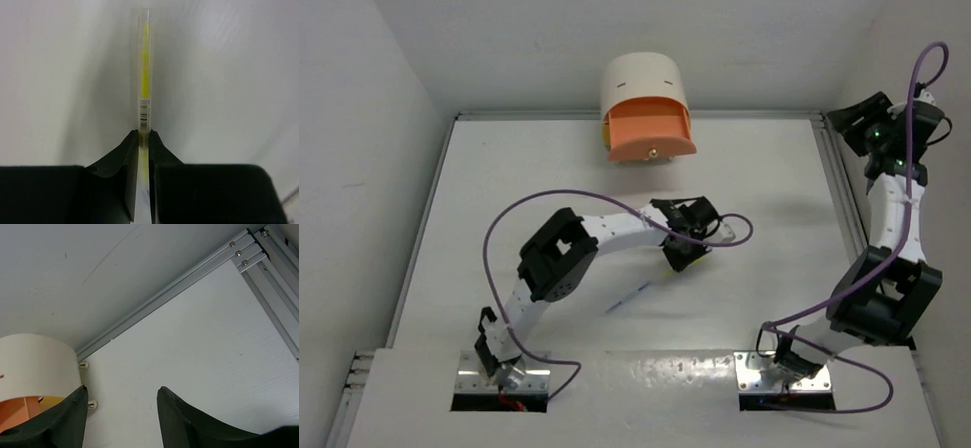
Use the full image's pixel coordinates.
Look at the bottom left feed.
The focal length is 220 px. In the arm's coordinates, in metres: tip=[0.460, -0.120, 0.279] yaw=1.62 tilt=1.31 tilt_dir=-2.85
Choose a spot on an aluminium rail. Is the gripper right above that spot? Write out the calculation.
Aluminium rail: pixel (178, 284)
Where the gripper would land: (240, 418)
Error right in the picture ~ -0.084 m
Error up in the picture ~ 0.318 m
Picture right, in the arm's axes = (cos(yaw), sin(yaw)) = (cos(1.62), sin(1.62)) = (-0.049, 0.999)
Picture up, in the arm's axes = (-sin(yaw), cos(yaw)) = (-0.999, -0.049)
Move = error right * picture right + error up * picture up = -0.084 * (-0.049, 0.999) + 0.318 * (-0.999, -0.049) = (-0.314, -0.099) m
Goal = tip + move = (0.460, -0.120) + (-0.314, -0.099) = (0.146, -0.219) m
Distance to move = sqrt((-0.314)**2 + (-0.099)**2) = 0.329 m
Lined up (within 0.02 m)? 0.329 >= 0.02, so no
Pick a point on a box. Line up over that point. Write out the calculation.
Box: pixel (23, 362)
Where the gripper would land: (240, 418)
Error right in the picture ~ -0.351 m
Error up in the picture ~ 0.126 m
Picture right, in the arm's axes = (cos(yaw), sin(yaw)) = (cos(1.62), sin(1.62)) = (-0.049, 0.999)
Picture up, in the arm's axes = (-sin(yaw), cos(yaw)) = (-0.999, -0.049)
Move = error right * picture right + error up * picture up = -0.351 * (-0.049, 0.999) + 0.126 * (-0.999, -0.049) = (-0.109, -0.357) m
Goal = tip + move = (0.460, -0.120) + (-0.109, -0.357) = (0.351, -0.477) m
Distance to move = sqrt((-0.109)**2 + (-0.357)**2) = 0.373 m
Already lined up (within 0.02 m)? 0.373 >= 0.02, so no
